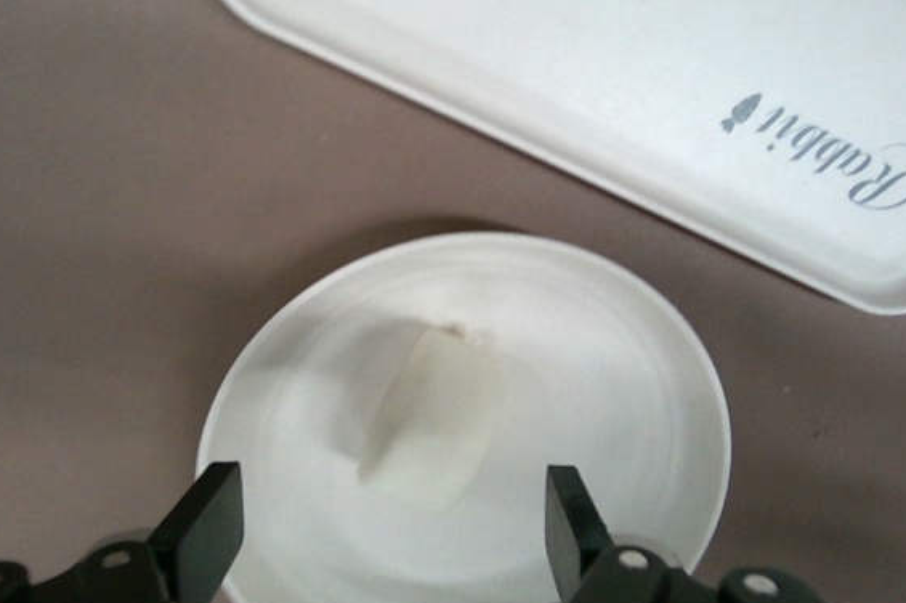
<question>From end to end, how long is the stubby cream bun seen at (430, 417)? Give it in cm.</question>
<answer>6.1cm</answer>
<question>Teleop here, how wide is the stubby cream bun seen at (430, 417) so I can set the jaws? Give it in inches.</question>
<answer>1.6in</answer>
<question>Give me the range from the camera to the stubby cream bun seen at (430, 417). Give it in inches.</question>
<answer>8.1in</answer>
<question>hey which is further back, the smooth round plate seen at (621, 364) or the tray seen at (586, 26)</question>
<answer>The smooth round plate</answer>
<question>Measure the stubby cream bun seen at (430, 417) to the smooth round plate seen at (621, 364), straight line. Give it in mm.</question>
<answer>81mm</answer>
